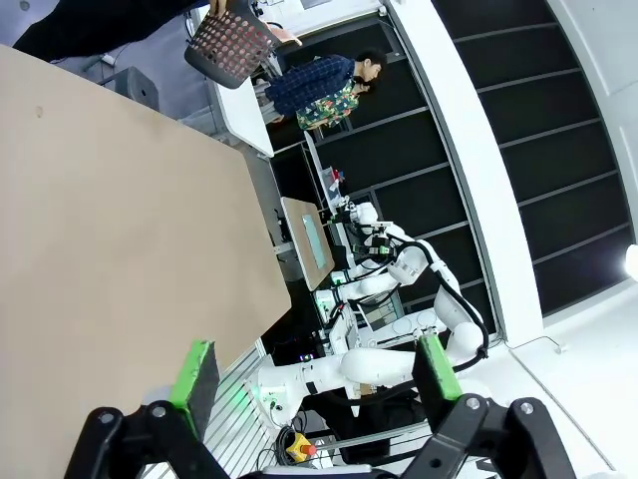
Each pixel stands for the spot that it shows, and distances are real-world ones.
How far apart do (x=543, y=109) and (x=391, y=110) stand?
2.021 metres

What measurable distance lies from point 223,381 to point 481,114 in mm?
4230

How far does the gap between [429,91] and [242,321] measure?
13.605 feet

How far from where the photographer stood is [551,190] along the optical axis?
12.646ft

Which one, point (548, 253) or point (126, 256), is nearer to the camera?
point (126, 256)

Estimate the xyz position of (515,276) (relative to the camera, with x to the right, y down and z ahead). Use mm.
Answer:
(2475, 394, 4058)

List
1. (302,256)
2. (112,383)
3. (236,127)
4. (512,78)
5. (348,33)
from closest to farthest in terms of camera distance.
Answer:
(112,383) → (236,127) → (302,256) → (512,78) → (348,33)

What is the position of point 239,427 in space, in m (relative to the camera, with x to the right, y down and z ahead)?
(-0.221, 0.514, 0.918)

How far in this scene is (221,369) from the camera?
0.691 m

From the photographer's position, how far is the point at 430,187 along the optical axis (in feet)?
14.318

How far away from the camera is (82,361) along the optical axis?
0.367m

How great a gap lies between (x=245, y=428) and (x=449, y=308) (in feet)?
2.311

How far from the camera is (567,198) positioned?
382.1 centimetres

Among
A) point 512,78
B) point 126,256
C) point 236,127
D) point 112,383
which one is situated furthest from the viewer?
point 512,78

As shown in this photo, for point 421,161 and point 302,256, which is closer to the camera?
point 302,256

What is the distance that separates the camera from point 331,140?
449.3 cm

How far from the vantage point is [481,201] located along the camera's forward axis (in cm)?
404.3

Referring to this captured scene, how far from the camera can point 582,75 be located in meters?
3.548

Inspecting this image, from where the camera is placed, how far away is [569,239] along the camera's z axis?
152.57 inches

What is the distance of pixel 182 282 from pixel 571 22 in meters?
5.310

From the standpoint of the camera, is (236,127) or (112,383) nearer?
(112,383)

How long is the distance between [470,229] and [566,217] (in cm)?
133.7

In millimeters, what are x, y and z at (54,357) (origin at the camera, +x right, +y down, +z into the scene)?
(-306, 130, 326)
